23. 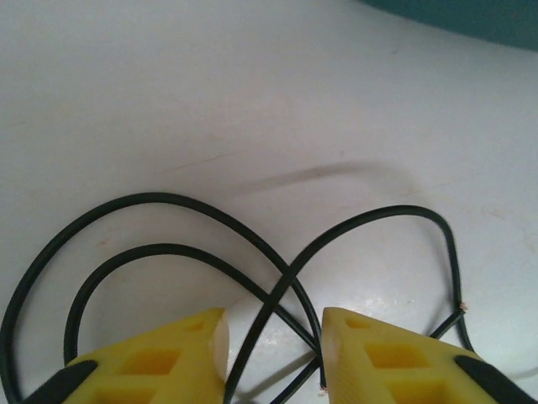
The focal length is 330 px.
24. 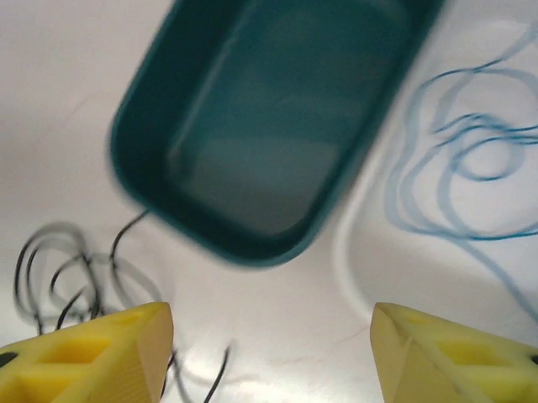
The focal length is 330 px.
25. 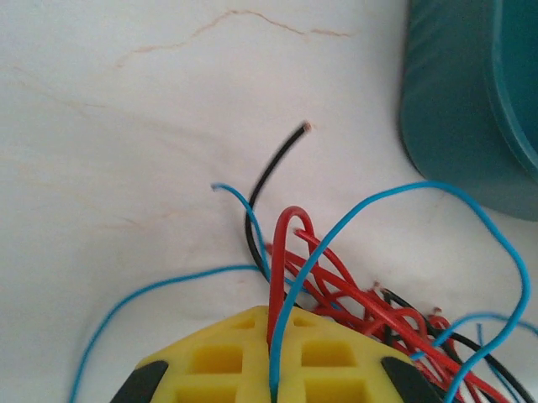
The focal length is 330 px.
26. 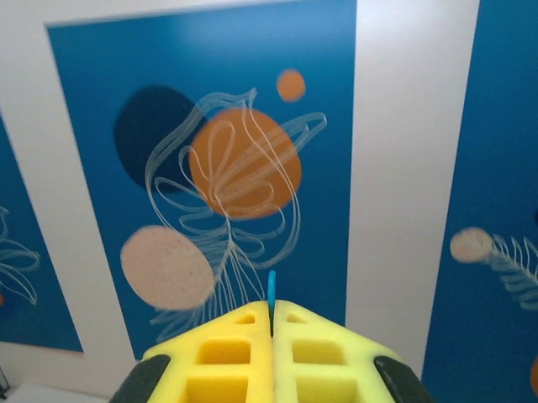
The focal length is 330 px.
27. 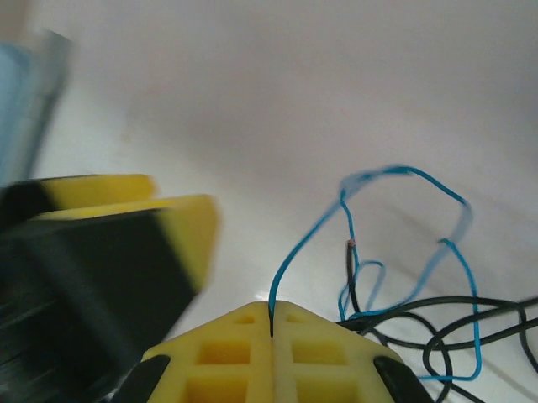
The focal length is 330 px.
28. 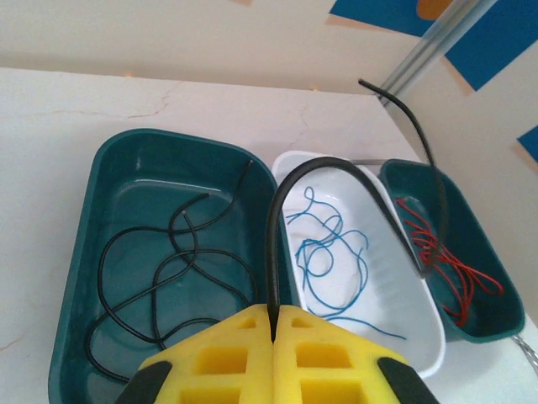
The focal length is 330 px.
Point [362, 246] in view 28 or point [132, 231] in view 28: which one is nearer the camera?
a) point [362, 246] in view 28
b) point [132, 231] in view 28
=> b
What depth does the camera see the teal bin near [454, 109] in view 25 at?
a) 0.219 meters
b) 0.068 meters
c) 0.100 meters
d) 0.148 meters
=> d
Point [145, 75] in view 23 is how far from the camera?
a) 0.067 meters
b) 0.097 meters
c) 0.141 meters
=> b
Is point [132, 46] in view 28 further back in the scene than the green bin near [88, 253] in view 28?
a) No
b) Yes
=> b
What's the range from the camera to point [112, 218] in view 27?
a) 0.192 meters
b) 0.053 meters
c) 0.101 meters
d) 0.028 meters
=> c
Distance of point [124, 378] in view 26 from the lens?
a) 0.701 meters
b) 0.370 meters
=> a
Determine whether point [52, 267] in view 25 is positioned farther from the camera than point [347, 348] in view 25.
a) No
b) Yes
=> b
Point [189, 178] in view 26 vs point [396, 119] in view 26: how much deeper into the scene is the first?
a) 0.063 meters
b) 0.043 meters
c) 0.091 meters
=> c
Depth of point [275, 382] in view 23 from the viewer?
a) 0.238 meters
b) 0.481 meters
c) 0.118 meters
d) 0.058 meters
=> c
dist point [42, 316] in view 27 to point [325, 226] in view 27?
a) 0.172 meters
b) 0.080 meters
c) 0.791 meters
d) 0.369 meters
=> a
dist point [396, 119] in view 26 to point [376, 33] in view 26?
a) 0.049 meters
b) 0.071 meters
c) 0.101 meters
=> c
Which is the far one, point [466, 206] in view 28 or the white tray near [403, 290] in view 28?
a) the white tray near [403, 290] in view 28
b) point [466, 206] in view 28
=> b
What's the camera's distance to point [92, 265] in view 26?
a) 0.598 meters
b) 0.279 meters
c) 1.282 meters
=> a
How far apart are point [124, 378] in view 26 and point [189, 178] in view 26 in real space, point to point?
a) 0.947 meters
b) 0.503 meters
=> b
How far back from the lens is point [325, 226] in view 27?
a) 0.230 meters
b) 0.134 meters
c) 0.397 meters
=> a
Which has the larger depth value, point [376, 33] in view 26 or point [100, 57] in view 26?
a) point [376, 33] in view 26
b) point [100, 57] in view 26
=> b
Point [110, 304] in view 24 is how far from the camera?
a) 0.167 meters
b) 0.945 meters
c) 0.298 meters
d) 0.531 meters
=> c
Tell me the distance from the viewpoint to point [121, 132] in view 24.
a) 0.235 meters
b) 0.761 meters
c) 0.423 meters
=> a
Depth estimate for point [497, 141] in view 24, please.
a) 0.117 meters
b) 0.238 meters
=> b
